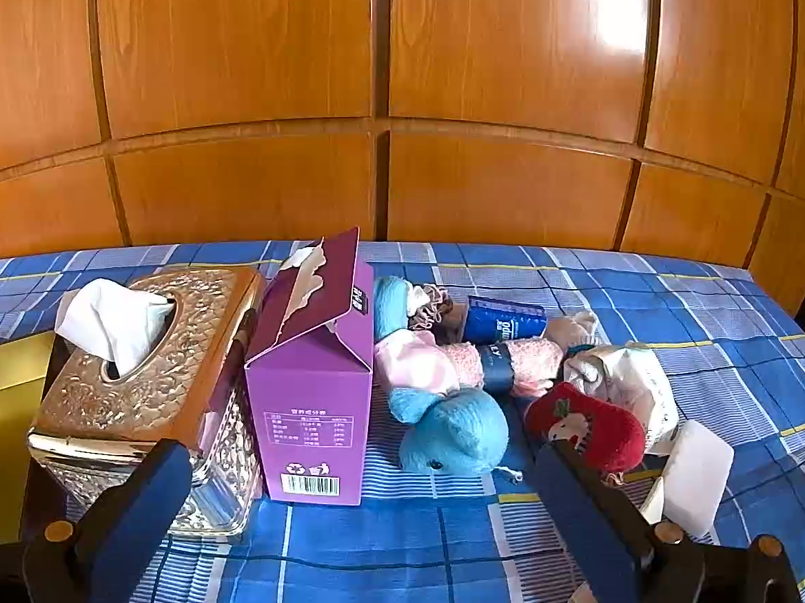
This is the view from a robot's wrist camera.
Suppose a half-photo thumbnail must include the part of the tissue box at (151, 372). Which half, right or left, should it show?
Left
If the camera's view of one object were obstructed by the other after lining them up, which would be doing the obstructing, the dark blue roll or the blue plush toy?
The blue plush toy
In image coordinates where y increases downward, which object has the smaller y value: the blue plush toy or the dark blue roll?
The dark blue roll
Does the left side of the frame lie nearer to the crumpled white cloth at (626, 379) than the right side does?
No
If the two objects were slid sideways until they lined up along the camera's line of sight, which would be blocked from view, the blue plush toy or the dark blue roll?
The dark blue roll
